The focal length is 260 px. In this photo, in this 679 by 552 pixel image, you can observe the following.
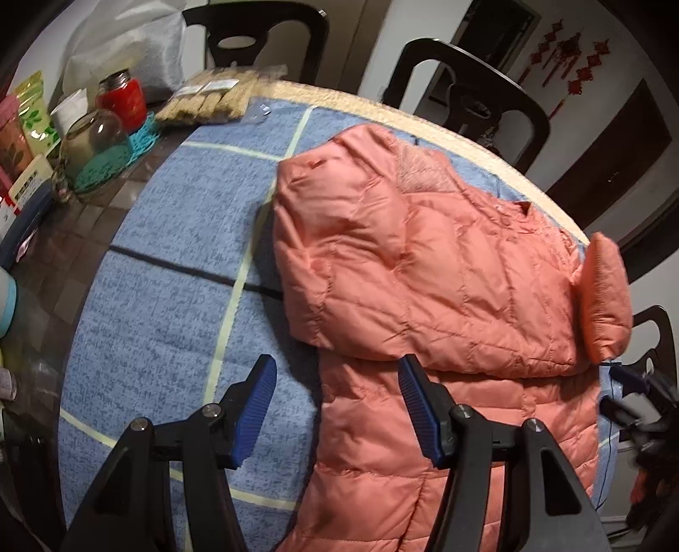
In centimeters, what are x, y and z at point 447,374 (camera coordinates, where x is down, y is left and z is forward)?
(6.0, -8.0, 16.8)

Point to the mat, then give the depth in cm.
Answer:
(170, 263), 18.3 cm

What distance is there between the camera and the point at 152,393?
0.463ft

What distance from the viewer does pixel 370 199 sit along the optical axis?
191 millimetres

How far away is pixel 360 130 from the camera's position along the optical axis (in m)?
0.23

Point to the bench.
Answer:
[54, 237]

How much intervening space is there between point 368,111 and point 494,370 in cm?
41.5

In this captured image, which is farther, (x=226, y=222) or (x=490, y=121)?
(x=490, y=121)

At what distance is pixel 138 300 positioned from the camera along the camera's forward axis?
0.16m

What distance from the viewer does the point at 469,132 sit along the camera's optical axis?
468 mm

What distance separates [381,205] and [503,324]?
5.58 inches

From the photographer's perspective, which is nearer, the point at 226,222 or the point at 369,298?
the point at 369,298

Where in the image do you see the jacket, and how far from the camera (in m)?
[425, 275], 0.184 m

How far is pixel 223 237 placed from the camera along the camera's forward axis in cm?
20.4

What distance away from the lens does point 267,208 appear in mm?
226

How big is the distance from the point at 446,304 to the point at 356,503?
0.484ft

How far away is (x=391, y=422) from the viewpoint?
0.14 metres

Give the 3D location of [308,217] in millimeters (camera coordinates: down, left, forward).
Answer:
(-51, 19, 176)

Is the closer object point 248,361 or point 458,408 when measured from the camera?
point 458,408

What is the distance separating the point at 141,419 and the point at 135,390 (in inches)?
4.51
